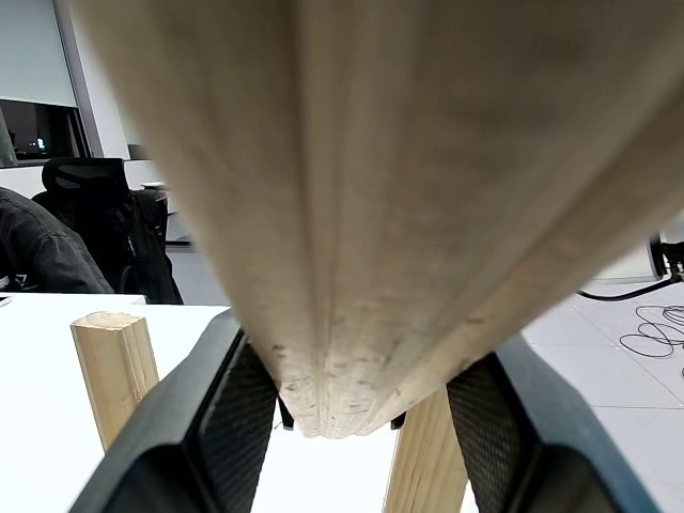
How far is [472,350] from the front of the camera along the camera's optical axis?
2.60 inches

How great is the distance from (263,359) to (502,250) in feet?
0.18

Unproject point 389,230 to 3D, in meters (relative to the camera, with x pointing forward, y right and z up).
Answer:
(0.045, 0.005, 0.007)

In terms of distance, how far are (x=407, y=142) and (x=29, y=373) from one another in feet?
2.32

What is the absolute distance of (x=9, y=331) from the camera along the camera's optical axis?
2.027 ft

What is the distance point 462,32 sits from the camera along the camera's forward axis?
33 mm

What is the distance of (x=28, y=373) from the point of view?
0.50 m

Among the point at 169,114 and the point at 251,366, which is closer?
the point at 169,114

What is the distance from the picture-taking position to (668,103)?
0.04 meters

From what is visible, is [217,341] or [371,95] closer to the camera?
[371,95]

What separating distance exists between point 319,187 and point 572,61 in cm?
3.1

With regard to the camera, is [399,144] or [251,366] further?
[251,366]

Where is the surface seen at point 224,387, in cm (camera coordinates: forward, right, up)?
(6.1, -2.4, -2.1)

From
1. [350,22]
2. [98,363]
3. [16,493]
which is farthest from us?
[16,493]

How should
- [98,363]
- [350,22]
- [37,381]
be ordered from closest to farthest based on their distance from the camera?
[350,22] → [98,363] → [37,381]

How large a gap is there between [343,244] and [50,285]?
3.654 feet

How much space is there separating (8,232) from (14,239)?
23 mm

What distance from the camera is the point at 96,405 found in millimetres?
196

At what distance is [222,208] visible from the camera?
1.74 inches

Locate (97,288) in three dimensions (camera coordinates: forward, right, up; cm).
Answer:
(88.7, -69.6, -2.9)

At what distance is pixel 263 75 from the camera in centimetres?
3.6

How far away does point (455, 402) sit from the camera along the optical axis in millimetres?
78

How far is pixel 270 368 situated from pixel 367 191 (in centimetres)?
5.2
